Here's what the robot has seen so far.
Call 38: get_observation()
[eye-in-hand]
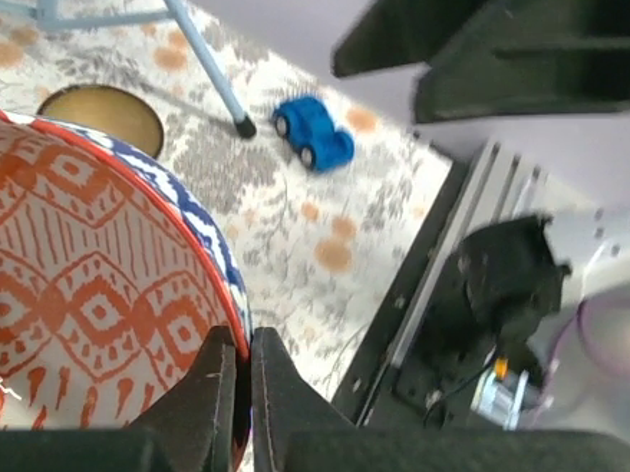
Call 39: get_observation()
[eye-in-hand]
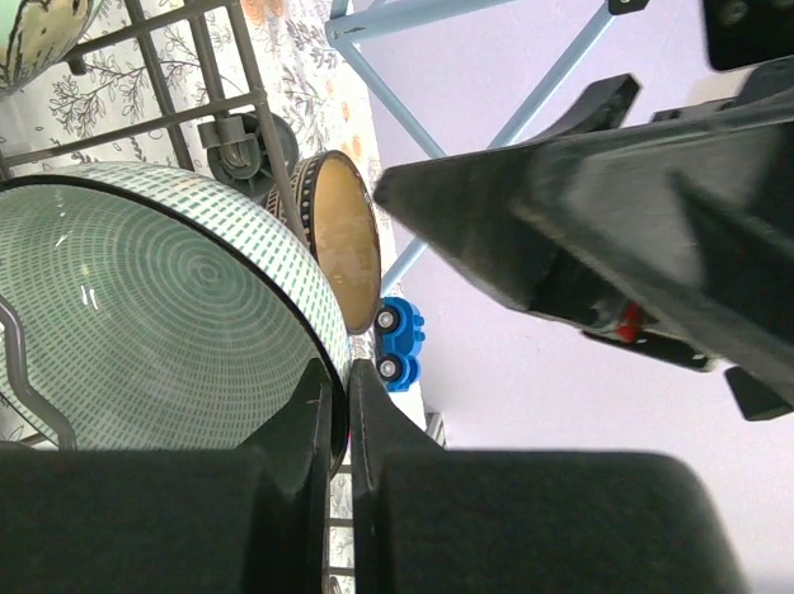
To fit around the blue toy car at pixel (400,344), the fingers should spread 49 millimetres.
